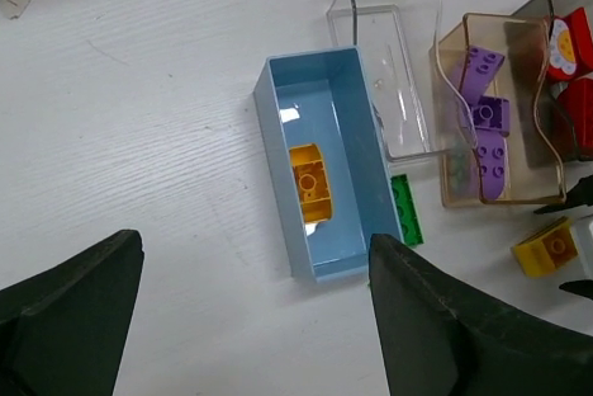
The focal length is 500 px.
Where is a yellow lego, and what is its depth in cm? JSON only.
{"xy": [549, 249], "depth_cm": 44.6}
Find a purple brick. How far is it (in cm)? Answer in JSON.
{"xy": [492, 112], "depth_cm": 45.0}
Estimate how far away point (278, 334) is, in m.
0.41
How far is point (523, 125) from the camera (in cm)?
47.3
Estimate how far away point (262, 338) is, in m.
0.41
